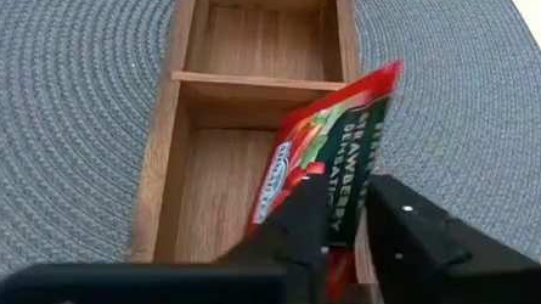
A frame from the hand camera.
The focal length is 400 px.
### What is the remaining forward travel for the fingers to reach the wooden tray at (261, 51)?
Estimated 11.4 cm.

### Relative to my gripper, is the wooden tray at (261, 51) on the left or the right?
Easy: left.

